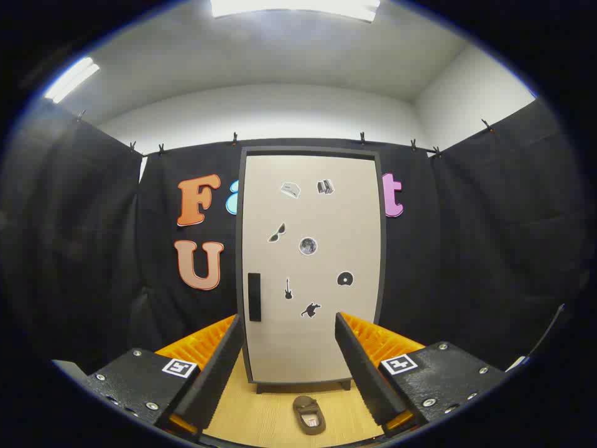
What is the depth value of the shut shoe cabinet at (312, 261), in centimetres? Just the number.

47.4

What's the depth to the spot at pixel (189, 215), in centimetres? Just the number.

97.8

the depth at the spot at pixel (227, 112), in centimetres? Just the number.

124.9

What's the range from the camera to the spot at pixel (414, 287), in centimetres? Just the number.

100.3

Calculate the distance from the spot at pixel (414, 287) to the shut shoe cabinet at (312, 261). In centimetres, please. Just the number.

89.6

